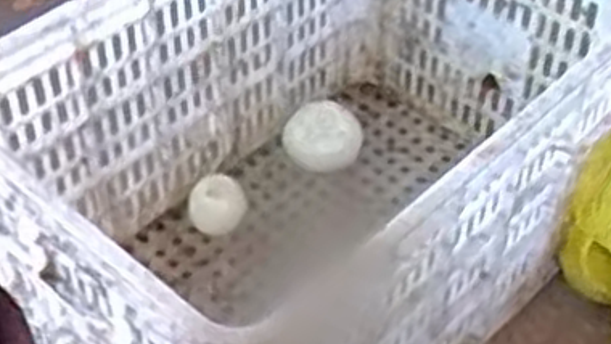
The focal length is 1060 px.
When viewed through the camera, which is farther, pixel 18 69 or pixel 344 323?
pixel 18 69

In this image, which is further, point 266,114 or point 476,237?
point 266,114

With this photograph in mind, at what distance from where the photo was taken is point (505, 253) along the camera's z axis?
0.887m

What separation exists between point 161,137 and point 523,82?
34.9cm

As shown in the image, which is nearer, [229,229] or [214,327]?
[214,327]

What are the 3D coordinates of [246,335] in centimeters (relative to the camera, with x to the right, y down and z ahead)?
(-3.5, 9.7, 63.3)

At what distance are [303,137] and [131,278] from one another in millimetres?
421

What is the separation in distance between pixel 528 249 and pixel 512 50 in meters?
0.201

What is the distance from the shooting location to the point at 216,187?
3.337 feet

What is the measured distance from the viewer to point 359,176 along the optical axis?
108.9 cm

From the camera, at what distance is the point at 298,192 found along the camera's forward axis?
3.480ft

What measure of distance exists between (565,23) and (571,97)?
0.162 m

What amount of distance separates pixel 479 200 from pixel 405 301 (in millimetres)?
93

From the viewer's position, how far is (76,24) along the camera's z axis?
0.861 metres

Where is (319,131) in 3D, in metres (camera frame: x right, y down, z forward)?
(0.014, -0.041, 1.062)

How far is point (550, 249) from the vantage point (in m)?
0.961

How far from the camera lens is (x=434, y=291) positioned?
2.687 ft

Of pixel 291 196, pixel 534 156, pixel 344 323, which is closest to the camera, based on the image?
pixel 344 323

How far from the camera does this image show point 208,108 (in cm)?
103.8

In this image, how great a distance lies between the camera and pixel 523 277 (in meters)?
0.945

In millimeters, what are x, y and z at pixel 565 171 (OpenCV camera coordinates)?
(215, -1, 879)

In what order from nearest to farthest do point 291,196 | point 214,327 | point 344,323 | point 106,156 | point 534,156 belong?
point 214,327
point 344,323
point 534,156
point 106,156
point 291,196

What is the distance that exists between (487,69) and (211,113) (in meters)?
0.275
